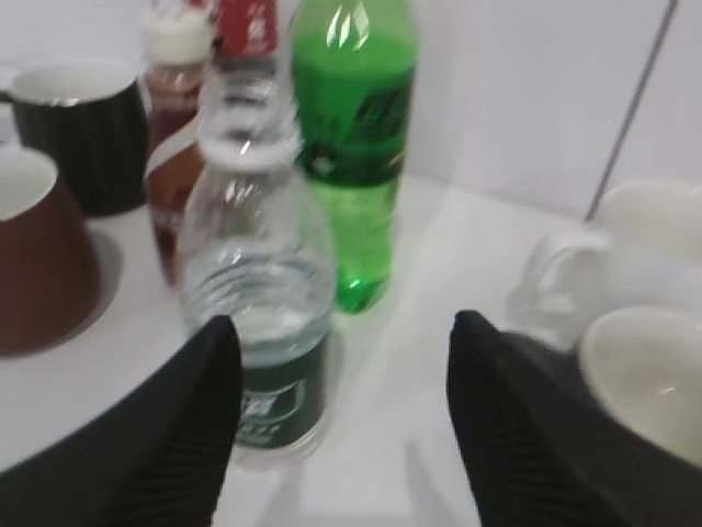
What is the current distance between the fingertips and the cup near column 49, row 273? Reply in plain English. I'd put it at 0.211 m.
